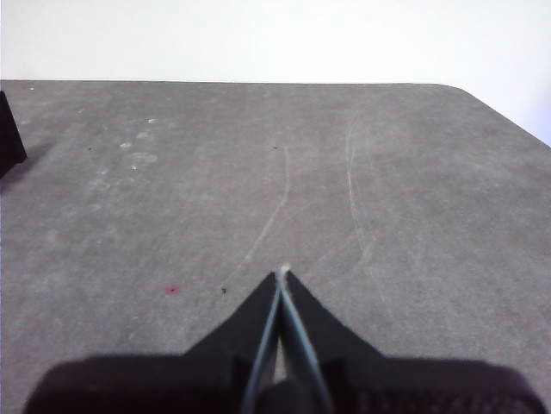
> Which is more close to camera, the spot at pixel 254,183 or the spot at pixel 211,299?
the spot at pixel 211,299
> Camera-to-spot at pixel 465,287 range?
approx. 30.2 centimetres
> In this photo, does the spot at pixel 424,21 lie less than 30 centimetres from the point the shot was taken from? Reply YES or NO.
NO
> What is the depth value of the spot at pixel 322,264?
approx. 31.9 centimetres
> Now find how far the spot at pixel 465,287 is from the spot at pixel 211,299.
approx. 19.4 centimetres
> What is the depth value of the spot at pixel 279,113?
approx. 60.3 centimetres
